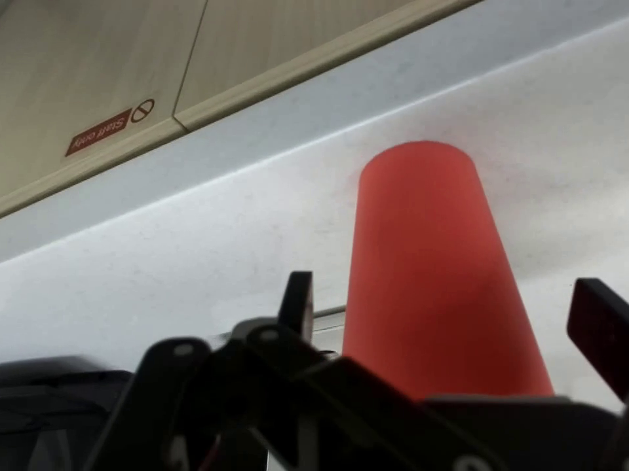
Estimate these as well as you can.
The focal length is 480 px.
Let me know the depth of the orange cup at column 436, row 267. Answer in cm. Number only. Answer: 16.0
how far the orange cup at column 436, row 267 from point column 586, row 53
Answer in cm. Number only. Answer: 10.2
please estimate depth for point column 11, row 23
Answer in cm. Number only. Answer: 79.2
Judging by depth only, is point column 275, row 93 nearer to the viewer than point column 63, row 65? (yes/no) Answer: yes
